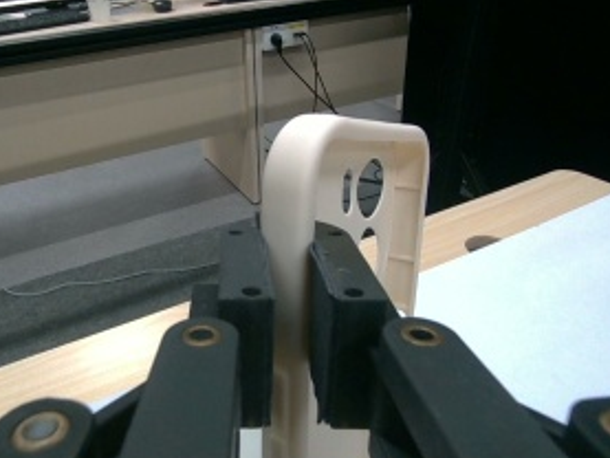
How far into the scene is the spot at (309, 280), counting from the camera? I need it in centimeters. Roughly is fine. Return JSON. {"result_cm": 10}
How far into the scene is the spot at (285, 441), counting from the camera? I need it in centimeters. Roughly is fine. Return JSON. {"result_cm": 11}
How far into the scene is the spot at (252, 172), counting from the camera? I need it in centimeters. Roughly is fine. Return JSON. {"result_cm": 184}
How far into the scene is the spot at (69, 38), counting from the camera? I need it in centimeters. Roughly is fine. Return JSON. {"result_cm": 87}
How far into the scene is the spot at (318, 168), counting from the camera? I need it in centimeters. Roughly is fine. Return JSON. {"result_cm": 10}
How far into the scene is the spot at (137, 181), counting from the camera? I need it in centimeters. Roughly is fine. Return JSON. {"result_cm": 210}
